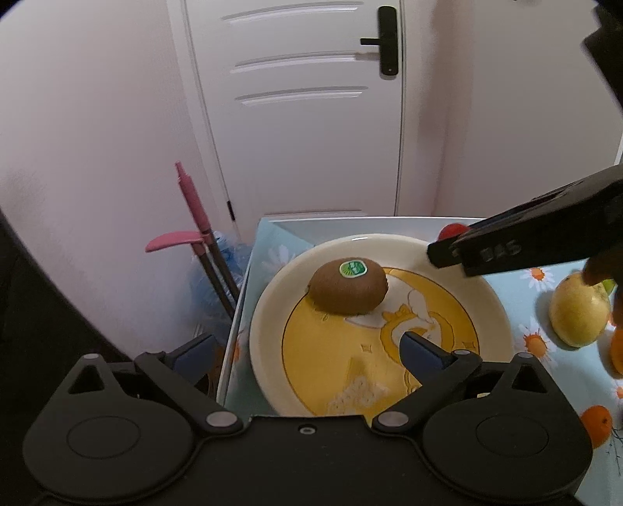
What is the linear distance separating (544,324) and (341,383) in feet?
0.698

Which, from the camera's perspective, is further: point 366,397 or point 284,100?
point 284,100

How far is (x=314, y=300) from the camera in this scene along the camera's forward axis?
0.242 meters

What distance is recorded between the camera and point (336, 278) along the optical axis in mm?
225

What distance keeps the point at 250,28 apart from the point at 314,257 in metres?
0.987

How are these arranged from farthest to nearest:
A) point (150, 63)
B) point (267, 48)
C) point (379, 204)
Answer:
point (379, 204)
point (267, 48)
point (150, 63)

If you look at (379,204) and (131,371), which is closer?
(131,371)

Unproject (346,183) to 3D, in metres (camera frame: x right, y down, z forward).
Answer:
(0.165, -0.366, 1.194)

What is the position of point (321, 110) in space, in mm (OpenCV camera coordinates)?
(50, -594, 971)

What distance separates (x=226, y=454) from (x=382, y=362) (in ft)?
0.584

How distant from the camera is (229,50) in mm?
798

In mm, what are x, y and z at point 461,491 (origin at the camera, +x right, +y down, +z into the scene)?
(28, 41, 36)

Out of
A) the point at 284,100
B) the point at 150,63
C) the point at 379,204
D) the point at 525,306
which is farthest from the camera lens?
the point at 379,204

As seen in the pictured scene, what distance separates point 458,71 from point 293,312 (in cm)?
103.3

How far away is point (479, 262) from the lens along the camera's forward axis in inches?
4.49

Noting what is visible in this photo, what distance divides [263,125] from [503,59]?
87.6 cm

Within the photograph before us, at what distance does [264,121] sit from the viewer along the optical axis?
1.010m

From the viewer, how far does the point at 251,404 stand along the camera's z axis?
0.180m

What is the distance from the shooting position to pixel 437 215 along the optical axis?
1222mm

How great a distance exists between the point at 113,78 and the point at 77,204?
363mm

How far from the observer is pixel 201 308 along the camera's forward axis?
0.896 meters

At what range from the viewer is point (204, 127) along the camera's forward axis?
1013mm

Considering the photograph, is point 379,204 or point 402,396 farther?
point 379,204
